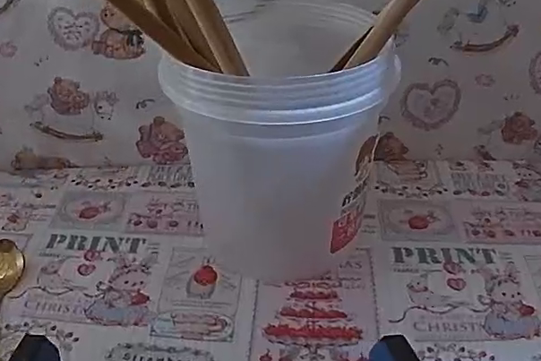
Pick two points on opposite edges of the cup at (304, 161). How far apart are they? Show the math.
True size ≈ 13.0 cm
Endpoints: (261, 7), (334, 266)
Size in pixels = sqrt((334 - 261)^2 + (266 - 7)^2) = 269 px
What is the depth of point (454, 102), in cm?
28.5
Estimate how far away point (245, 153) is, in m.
0.198
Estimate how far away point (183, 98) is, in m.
0.197
